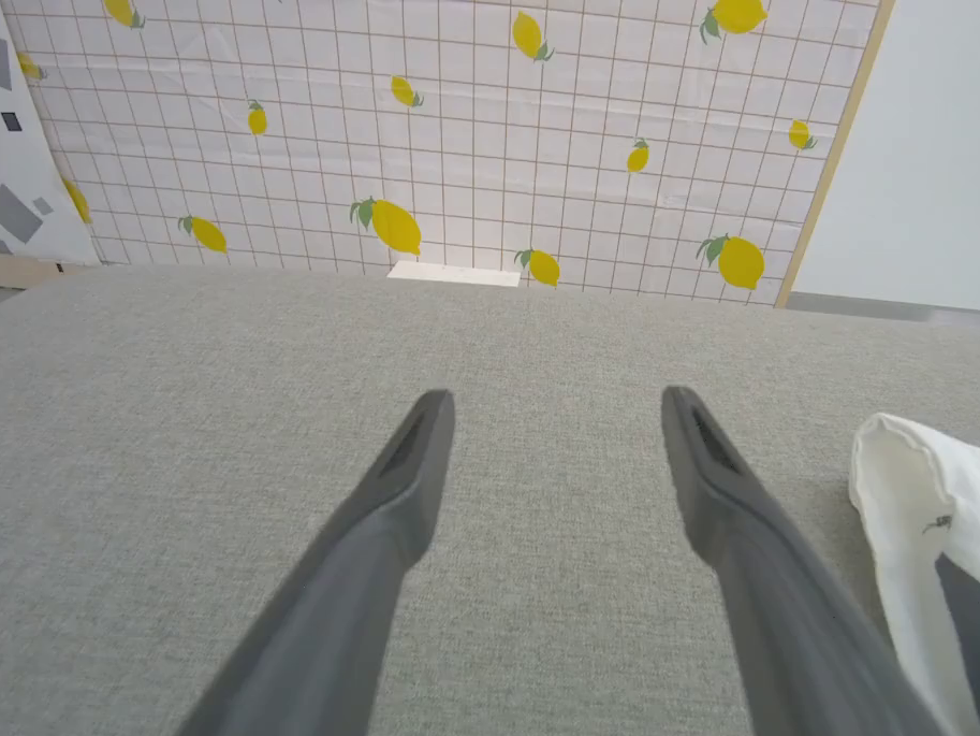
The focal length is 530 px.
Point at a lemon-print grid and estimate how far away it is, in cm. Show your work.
Position in the image: (499, 159)
Edges: (56, 151), (829, 151)
Size in pixels = 829 - 56 = 773 px
True size: about 118.7 cm
Depth = focal length * true size / size in pixels = 530 * 118.7 / 773 = 81.4 cm
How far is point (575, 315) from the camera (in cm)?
37.0
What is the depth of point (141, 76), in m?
0.750
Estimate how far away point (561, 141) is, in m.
0.772
